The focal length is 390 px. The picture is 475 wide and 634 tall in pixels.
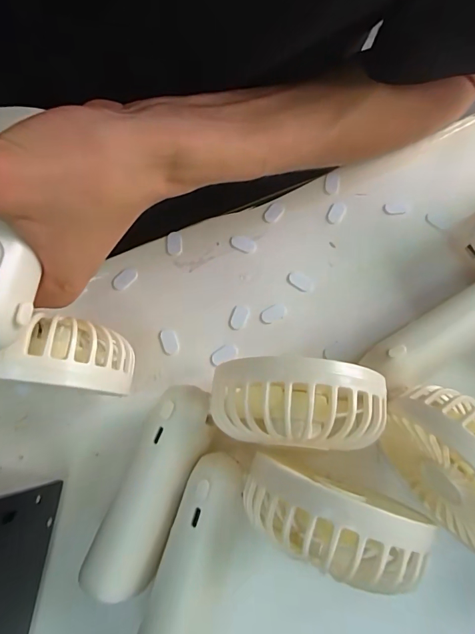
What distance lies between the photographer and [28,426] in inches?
9.71

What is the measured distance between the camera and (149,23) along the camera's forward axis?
27.4cm

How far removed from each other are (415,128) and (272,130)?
11.2 cm

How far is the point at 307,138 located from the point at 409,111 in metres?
0.082

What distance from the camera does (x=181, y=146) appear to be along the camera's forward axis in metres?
0.168

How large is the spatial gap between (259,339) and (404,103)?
172 millimetres

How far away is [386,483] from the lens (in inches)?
9.29

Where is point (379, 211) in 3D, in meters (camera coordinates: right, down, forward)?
(0.105, -0.078, 0.288)

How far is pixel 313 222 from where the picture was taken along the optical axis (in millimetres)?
286

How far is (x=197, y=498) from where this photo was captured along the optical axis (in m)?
0.192

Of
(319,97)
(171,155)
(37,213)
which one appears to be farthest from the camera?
(319,97)

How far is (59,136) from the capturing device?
14.6 centimetres

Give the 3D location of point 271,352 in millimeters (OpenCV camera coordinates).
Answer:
(23, 24, 261)

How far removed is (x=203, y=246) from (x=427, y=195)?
0.172 meters

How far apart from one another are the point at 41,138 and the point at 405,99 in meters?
0.210

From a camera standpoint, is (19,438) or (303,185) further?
(303,185)

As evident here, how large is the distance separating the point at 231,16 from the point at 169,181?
0.169m

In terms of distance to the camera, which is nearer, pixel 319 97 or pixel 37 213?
pixel 37 213

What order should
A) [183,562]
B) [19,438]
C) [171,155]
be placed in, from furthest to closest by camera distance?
1. [19,438]
2. [183,562]
3. [171,155]

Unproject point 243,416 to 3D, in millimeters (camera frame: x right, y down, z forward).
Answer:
(3, 52, 204)

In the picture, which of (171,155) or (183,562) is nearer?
(171,155)

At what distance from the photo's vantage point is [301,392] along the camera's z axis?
204 millimetres

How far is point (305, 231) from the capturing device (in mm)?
284
